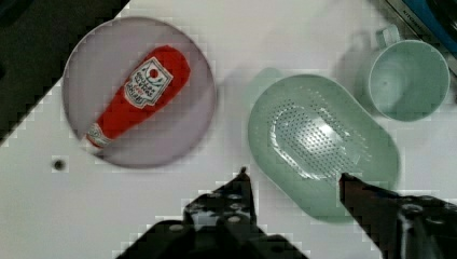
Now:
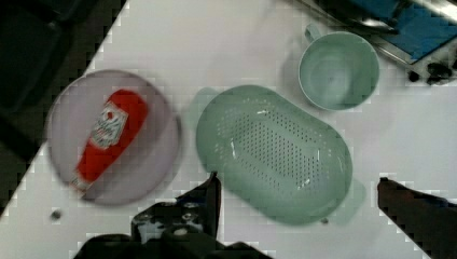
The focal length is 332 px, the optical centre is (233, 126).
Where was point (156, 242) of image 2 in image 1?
on the gripper
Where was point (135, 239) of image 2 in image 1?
on the gripper
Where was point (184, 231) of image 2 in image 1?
on the gripper
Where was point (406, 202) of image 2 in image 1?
on the gripper
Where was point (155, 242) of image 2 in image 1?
on the gripper
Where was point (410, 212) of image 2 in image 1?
on the gripper
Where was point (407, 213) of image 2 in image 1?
on the gripper
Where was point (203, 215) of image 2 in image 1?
on the gripper
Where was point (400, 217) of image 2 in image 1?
on the gripper
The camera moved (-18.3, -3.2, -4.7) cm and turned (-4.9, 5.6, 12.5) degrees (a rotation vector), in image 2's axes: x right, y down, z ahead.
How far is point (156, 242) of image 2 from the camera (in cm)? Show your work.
Match in image 1: it moves with the camera, so can't triangulate
Estimated depth ≈ 10.3 cm
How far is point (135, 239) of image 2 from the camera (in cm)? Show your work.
Match in image 1: it moves with the camera, so can't triangulate
Estimated depth ≈ 9.9 cm
